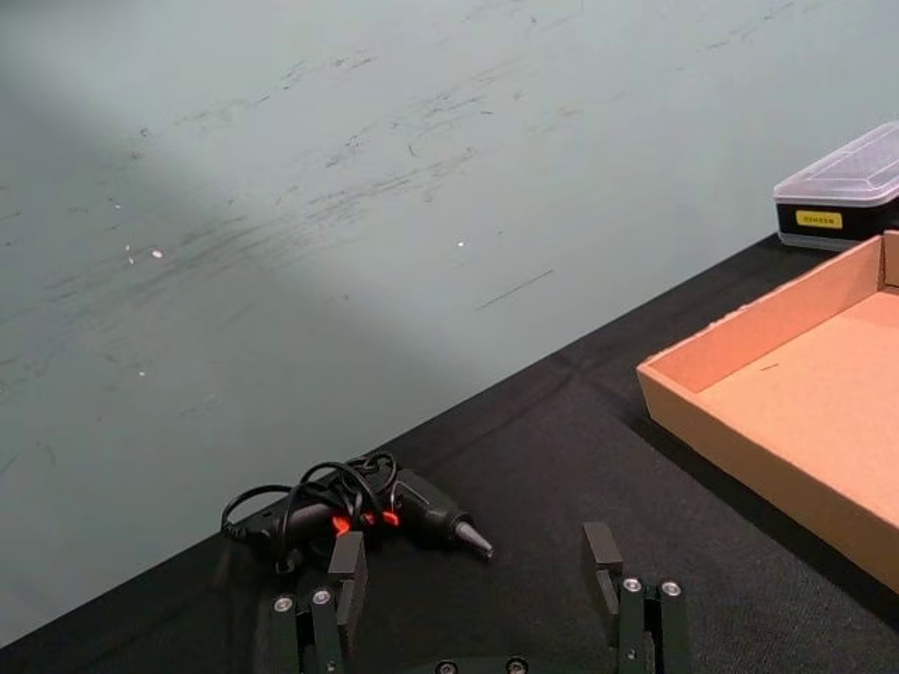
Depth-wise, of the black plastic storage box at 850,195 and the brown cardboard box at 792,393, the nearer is the brown cardboard box.
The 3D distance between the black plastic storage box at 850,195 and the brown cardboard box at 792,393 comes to 189 mm.
